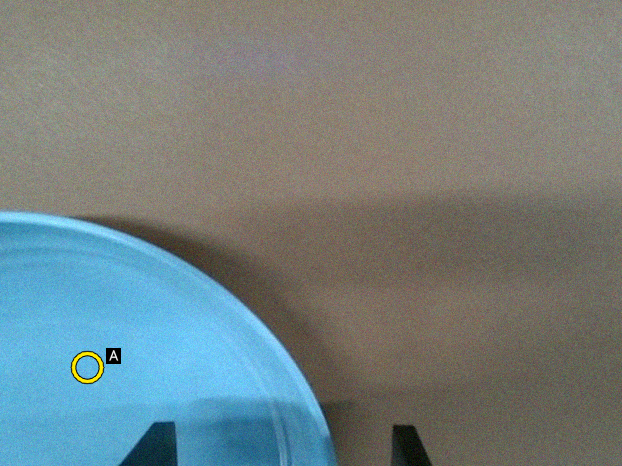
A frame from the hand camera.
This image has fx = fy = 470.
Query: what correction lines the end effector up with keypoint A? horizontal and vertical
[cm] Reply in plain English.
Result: Relative to where the gripper currently aims, keypoint A lies 7.2 centimeters left and 2.6 centimeters up.
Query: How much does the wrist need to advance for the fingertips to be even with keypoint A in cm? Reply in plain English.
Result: The along-axis distance from the fingertips to keypoint A works out to 0.6 centimeters.
